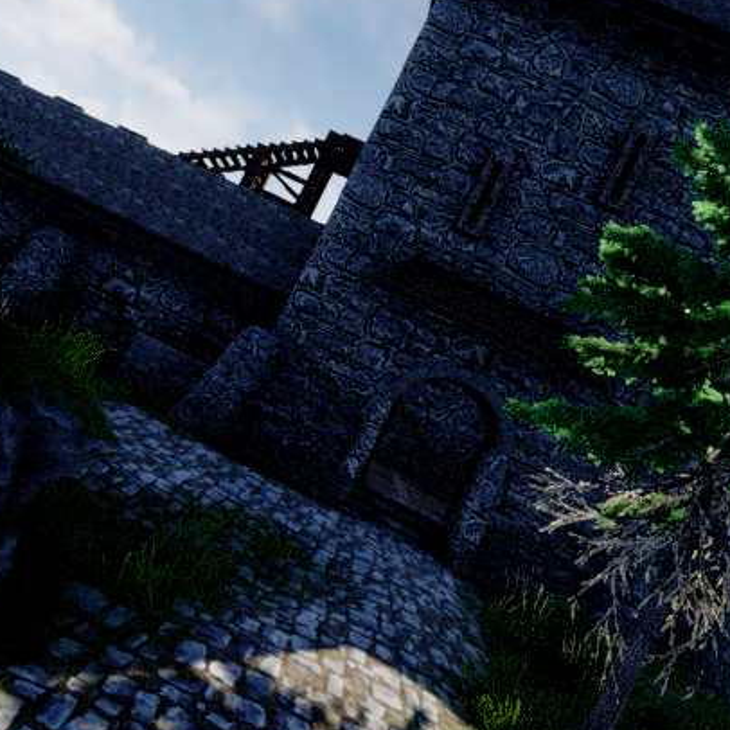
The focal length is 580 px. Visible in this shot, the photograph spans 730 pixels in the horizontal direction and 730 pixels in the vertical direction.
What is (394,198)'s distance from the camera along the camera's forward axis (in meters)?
14.6

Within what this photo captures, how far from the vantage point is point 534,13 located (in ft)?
48.5

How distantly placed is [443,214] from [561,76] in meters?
4.57

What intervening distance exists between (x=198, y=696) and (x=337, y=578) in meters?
4.87

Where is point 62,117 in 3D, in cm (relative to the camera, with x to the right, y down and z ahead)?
(-990, -807, 1781)

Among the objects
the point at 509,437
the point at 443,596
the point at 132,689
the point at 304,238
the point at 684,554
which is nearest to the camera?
the point at 132,689

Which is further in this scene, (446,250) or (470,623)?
(446,250)

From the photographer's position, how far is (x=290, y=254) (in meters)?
17.7

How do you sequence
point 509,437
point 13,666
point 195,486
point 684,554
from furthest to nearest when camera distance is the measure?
point 509,437 → point 195,486 → point 684,554 → point 13,666

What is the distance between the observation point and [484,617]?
436 inches

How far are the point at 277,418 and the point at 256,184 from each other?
999 centimetres

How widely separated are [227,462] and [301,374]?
3.36 meters

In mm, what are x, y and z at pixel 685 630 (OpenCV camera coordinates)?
(8887, 7388, 17098)

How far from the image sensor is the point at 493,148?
48.0 feet

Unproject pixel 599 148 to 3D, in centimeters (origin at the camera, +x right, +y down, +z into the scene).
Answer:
(578, -540, 1469)

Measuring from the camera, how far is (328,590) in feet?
27.9

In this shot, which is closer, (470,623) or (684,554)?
(684,554)

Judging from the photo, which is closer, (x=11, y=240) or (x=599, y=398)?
(x=599, y=398)

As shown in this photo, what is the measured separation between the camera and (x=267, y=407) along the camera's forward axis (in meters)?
14.1

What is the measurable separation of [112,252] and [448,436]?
13.8 metres

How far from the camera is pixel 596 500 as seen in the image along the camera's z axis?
14.5 m

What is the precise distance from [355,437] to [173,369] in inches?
217

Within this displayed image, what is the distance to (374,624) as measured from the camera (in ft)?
25.5
